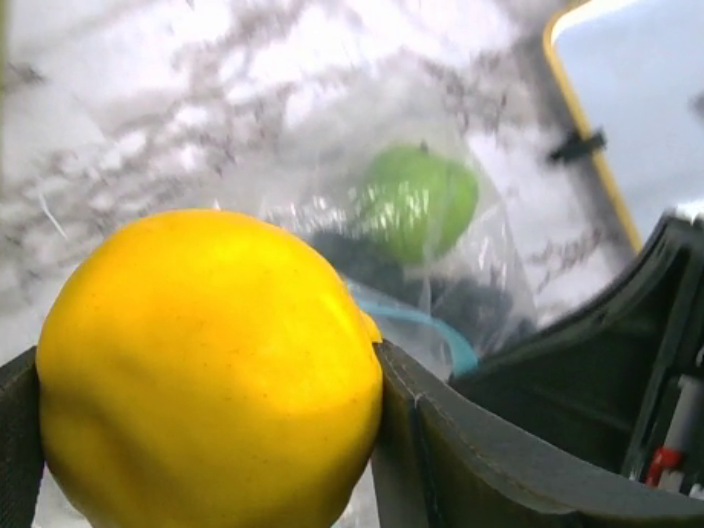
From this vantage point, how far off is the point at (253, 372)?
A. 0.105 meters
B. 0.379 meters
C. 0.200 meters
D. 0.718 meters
A
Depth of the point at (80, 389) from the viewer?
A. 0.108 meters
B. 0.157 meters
A
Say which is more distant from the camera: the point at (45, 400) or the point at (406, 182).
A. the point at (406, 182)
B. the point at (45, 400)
A
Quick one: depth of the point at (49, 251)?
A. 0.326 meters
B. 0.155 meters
A
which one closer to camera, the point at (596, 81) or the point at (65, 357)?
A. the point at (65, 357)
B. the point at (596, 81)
A
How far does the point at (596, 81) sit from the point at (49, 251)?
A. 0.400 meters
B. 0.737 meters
A
